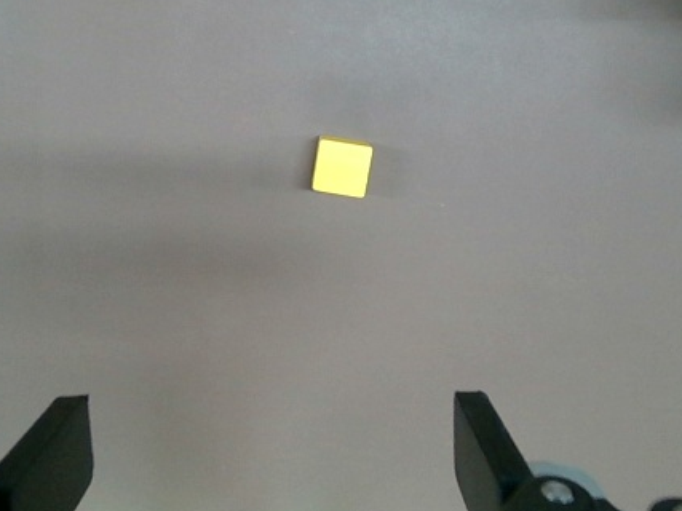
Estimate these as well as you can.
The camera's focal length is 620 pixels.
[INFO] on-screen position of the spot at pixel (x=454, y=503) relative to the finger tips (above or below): below
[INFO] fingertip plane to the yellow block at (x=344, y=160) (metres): 0.421
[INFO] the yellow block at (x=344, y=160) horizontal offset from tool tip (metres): right: 0.043
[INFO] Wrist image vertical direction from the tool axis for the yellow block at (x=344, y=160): up
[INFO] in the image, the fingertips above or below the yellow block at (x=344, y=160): below
